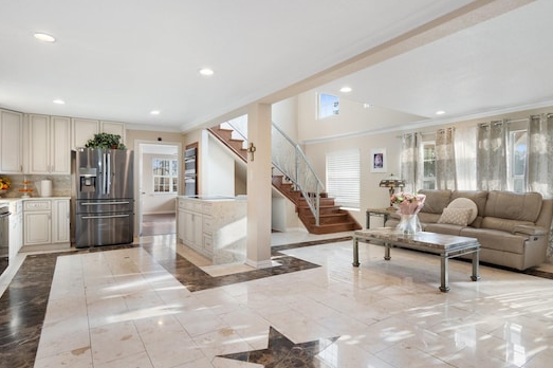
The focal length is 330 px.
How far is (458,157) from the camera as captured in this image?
237 inches

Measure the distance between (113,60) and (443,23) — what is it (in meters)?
3.17

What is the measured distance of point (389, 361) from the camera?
223 cm

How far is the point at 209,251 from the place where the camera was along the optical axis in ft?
16.6

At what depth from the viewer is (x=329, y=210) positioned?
828cm

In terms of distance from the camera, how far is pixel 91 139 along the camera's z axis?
6.58 metres

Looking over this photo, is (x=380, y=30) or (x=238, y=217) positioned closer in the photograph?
(x=380, y=30)

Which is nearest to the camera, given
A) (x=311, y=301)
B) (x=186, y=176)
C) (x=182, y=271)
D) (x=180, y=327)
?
(x=180, y=327)

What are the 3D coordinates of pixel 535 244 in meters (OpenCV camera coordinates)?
(3.62, 0.85, 4.46)

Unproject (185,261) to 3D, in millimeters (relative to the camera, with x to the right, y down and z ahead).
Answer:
(-1378, 1185, 5084)

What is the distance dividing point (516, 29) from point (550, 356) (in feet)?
8.49

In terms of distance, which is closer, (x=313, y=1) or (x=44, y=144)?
(x=313, y=1)

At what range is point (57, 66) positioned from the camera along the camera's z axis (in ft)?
12.3

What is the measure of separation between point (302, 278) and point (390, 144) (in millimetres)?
4318

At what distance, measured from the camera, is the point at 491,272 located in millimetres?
4414

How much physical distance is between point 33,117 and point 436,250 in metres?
6.92

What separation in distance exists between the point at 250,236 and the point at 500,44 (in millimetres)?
3731

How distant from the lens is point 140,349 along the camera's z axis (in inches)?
97.0

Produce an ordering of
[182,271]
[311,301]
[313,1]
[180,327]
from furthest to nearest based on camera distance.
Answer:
[182,271]
[311,301]
[180,327]
[313,1]

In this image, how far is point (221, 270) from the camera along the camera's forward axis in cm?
461

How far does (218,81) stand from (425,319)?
3.55 metres

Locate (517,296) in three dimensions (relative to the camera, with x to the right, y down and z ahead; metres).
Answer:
(2.61, 1.22, 3.46)

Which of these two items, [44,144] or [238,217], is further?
[44,144]
